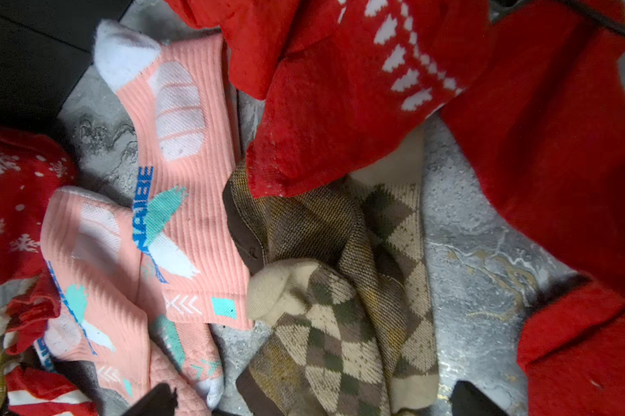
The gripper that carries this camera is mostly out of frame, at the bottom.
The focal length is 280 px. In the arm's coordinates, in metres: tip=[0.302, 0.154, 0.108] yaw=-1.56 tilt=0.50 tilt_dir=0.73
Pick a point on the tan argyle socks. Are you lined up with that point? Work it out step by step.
Tan argyle socks: at (331, 341)
Spot straight below the gripper: (356, 332)
Gap right in the image ≈ -0.017 m
Gap up in the image ≈ -0.012 m
Image right, in the arm's axes = (cos(yaw), sin(yaw)) = (cos(-1.56), sin(-1.56)) = (0.011, -1.000)
Image up, in the arm's axes = (-sin(yaw), cos(yaw)) = (1.000, 0.011)
Move = gap right × image right + gap up × image up = -0.017 × (0.011, -1.000) + (-0.012) × (1.000, 0.011) = (-0.012, 0.017) m
New position = tip + move = (0.302, 0.154) + (-0.012, 0.017) = (0.290, 0.171) m
Length of the move = √((-0.012)² + 0.017²) = 0.021 m
Lined up (within 0.02 m)? 0.021 ≥ 0.02, so no
